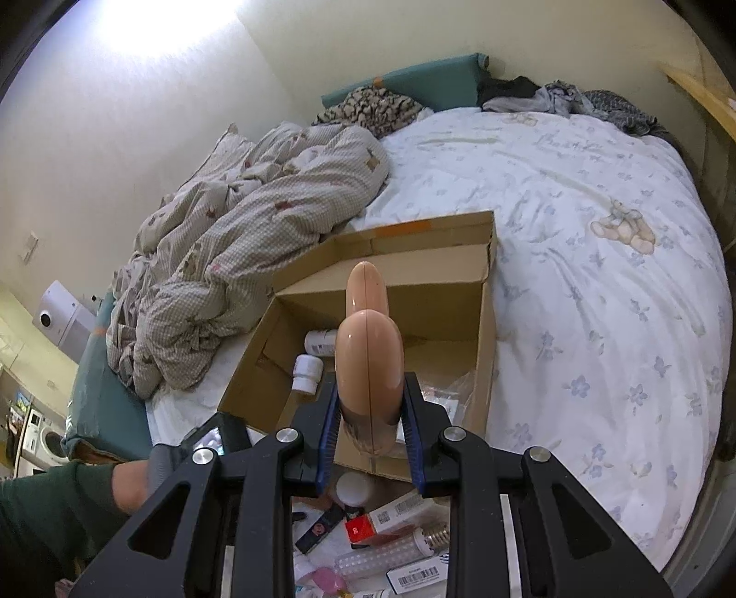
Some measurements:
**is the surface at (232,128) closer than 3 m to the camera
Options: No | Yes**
Yes

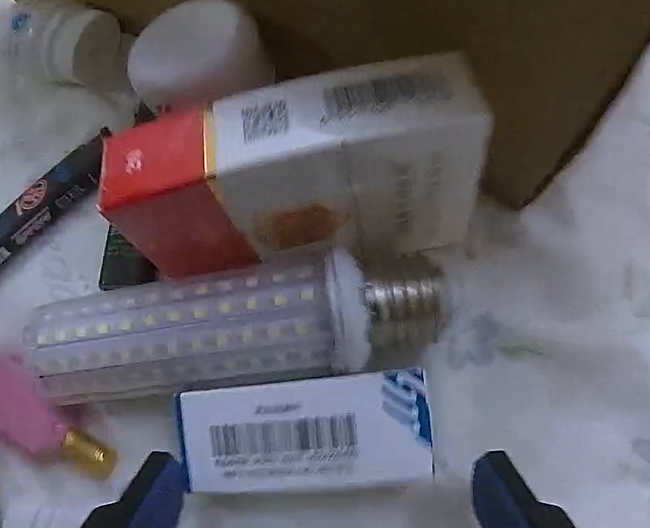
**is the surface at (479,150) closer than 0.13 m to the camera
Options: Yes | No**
Yes

